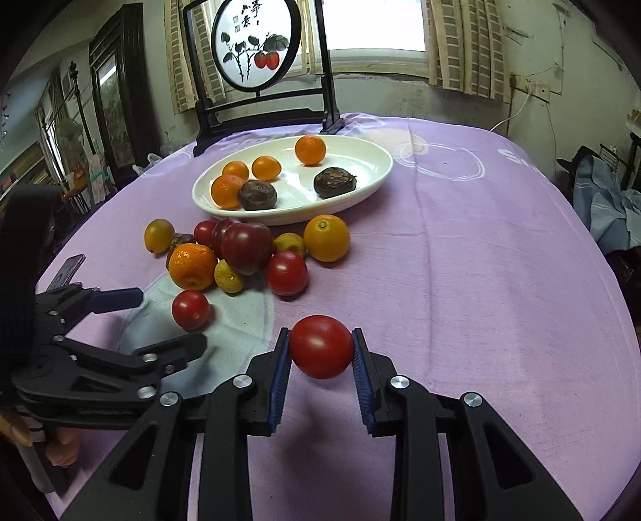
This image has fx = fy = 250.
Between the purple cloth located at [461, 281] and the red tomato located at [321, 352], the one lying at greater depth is the purple cloth.
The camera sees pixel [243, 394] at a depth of 7.0 centimetres.
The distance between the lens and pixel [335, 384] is 13.3 centimetres.
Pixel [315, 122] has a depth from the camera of 47.1 centimetres.
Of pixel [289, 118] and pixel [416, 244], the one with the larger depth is pixel [289, 118].
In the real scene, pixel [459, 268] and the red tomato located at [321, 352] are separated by 14.4 centimetres, point to point.
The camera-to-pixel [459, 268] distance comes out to 18.1 centimetres.
